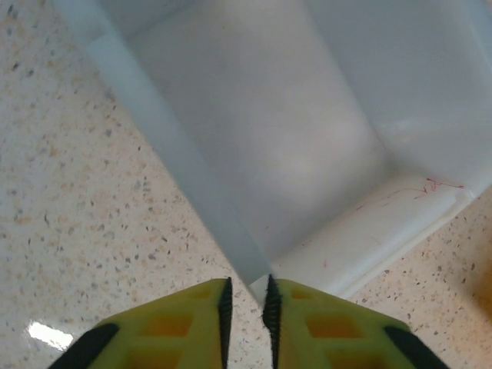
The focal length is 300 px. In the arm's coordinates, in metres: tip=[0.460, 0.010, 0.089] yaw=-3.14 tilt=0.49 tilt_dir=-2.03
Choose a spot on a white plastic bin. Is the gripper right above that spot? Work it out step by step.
White plastic bin: at (320, 127)
Spot straight below the gripper: (219, 239)
Error right in the image ≈ 0.059 m
Error up in the image ≈ 0.065 m
Image right, in the arm's axes = (cos(yaw), sin(yaw)) = (cos(-3.14), sin(-3.14)) = (-1.000, -0.002)
Image up, in the arm's axes = (-sin(yaw), cos(yaw)) = (0.002, -1.000)
Move = error right · image right + error up · image up = 0.059 · (-1.000, -0.002) + 0.065 · (0.002, -1.000) = (-0.059, -0.065) m
New position = tip + move = (0.460, 0.010) + (-0.059, -0.065) = (0.401, -0.055) m
Length of the move = √((-0.059)² + (-0.065)²) = 0.088 m
Lined up (within 0.02 m)? 0.088 ≥ 0.02, so no
